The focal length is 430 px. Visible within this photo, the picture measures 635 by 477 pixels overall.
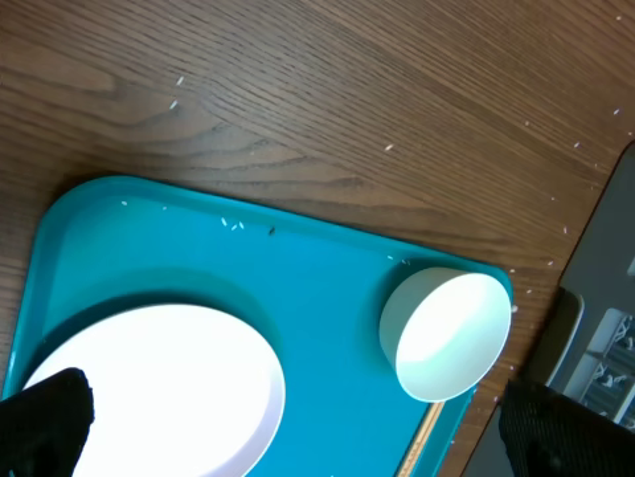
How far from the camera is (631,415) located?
0.418 m

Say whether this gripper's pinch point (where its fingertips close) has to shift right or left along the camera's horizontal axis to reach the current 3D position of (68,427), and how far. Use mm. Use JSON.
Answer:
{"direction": "left", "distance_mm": 45}

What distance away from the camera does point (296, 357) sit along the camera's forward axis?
355mm

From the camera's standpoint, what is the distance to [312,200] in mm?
319

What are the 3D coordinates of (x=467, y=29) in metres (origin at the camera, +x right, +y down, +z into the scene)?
(0.113, -0.158, 0.330)

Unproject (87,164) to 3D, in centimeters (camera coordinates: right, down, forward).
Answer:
(-13.7, -4.4, 24.9)

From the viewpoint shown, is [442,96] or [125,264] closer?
[125,264]

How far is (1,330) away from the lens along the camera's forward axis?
255 millimetres

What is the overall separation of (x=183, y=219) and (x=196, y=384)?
0.410 ft

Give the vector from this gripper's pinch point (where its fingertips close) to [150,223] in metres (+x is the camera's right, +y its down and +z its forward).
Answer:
(-0.103, -0.044, 0.176)

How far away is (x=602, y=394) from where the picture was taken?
1.389 ft

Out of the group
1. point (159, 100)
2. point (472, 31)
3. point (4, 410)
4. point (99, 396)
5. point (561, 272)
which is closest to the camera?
point (4, 410)

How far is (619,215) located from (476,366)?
0.214 meters

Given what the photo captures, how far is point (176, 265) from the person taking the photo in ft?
0.942

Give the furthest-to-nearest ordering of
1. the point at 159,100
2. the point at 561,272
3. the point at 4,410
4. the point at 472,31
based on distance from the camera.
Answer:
the point at 561,272, the point at 472,31, the point at 159,100, the point at 4,410

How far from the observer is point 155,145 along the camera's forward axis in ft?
0.857

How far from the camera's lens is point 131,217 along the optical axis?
265 mm

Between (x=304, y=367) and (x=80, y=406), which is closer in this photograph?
(x=80, y=406)

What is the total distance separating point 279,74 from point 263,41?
0.022 m

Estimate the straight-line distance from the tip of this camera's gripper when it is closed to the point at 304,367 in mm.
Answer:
277

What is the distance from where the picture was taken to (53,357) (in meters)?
0.258

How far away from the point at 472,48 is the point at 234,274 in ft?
0.824

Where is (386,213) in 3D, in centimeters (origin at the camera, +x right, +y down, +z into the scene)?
(5.6, -2.0, 35.1)

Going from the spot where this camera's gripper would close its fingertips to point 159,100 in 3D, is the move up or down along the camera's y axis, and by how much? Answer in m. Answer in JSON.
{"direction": "up", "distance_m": 0.117}

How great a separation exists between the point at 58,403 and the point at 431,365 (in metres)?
0.364

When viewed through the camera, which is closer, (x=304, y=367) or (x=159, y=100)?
(x=159, y=100)

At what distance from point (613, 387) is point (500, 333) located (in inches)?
5.46
